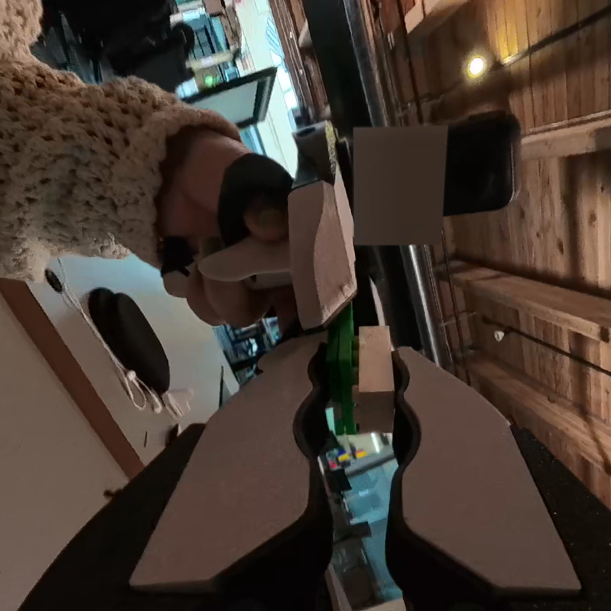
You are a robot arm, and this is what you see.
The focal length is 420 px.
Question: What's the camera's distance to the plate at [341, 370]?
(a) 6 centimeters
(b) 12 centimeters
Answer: b

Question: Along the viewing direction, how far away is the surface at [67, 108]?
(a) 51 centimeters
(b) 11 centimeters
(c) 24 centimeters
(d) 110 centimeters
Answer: c

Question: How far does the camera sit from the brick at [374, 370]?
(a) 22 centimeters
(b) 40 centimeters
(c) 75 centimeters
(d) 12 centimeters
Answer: d

